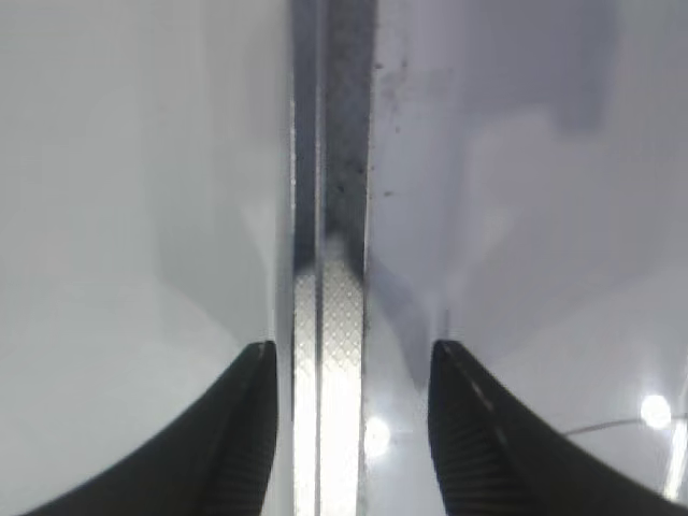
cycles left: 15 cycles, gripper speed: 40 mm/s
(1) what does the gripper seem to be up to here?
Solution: Approaching a pale surface, task unclear
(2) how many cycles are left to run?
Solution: There are 15 cycles left.
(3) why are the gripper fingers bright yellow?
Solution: They aren't yellow, both fingers are black.
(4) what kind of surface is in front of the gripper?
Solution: Smooth, shiny pale grey surface
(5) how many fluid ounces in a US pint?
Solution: 16 fluid ounces
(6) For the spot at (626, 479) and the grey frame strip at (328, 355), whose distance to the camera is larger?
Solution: grey frame strip at (328, 355)
